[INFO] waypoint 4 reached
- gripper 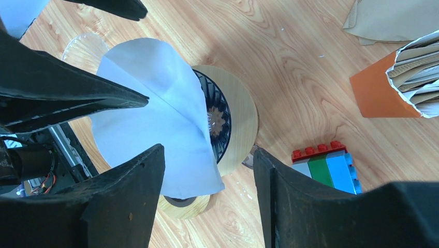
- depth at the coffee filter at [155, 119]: 16 cm
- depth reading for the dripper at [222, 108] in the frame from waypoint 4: 17 cm
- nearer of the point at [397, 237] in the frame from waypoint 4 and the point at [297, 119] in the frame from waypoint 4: the point at [397, 237] in the frame from waypoint 4
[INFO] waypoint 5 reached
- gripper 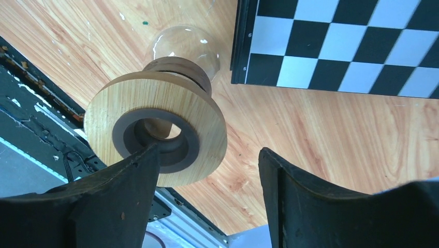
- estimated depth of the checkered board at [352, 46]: 22 cm
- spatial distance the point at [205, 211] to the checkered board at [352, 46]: 40 cm
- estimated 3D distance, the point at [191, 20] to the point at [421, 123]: 36 cm
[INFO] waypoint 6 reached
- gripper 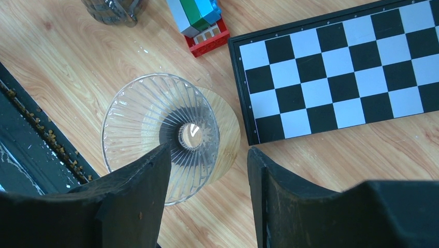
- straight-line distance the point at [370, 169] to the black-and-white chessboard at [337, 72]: 15 cm
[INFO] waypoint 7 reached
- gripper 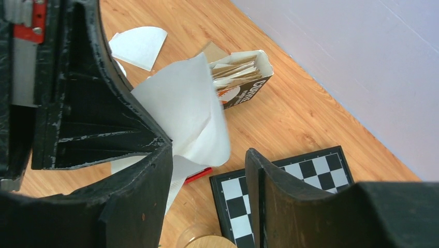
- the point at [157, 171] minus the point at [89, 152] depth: -3 cm
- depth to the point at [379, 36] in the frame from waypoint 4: 27 cm
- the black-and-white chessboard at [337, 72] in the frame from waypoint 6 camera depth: 30 cm
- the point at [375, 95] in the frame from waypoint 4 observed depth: 22 cm
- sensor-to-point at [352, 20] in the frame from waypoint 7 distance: 45 cm
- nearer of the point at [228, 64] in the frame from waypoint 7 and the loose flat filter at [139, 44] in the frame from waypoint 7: the point at [228, 64] in the frame from waypoint 7
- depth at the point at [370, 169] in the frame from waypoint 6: 33 cm
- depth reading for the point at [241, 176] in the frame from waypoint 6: 35 cm
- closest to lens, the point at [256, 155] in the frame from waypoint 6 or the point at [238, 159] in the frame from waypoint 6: the point at [256, 155] in the frame from waypoint 6
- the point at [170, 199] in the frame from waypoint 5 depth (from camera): 46 cm
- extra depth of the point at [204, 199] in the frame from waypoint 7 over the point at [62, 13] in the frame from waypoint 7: 37 cm
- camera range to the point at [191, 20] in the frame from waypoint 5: 24 cm
